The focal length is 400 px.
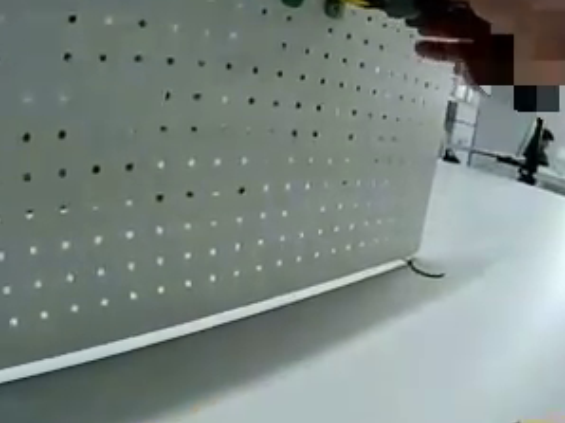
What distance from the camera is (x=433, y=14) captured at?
0.261 m

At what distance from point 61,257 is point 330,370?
0.772ft

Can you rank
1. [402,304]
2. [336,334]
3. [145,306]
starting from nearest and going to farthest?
1. [145,306]
2. [336,334]
3. [402,304]

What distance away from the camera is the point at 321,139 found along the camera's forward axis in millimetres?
390

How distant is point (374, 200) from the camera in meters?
0.475

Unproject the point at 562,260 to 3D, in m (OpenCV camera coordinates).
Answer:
(0.552, 0.090, 0.652)

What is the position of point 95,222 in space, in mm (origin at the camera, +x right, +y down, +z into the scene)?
(-138, 6, 273)

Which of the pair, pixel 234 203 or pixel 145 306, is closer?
pixel 145 306

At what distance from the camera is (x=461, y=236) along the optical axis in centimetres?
73.3

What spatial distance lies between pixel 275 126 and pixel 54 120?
18.9 centimetres

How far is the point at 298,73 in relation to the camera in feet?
1.144

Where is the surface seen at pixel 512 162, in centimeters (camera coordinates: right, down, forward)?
(124.4, -29.4, 192.6)

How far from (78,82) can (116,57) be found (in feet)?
0.102

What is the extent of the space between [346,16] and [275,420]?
361 mm

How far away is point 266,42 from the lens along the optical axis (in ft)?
1.042

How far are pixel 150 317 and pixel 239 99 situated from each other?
19.6cm

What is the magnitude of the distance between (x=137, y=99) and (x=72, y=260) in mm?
125

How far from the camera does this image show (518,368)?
323mm

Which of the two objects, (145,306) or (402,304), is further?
(402,304)

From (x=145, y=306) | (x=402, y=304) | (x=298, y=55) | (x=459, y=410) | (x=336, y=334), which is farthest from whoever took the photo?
(x=402, y=304)

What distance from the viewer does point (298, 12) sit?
32.5cm

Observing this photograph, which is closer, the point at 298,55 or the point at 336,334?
the point at 298,55

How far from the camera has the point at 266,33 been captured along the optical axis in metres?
0.314
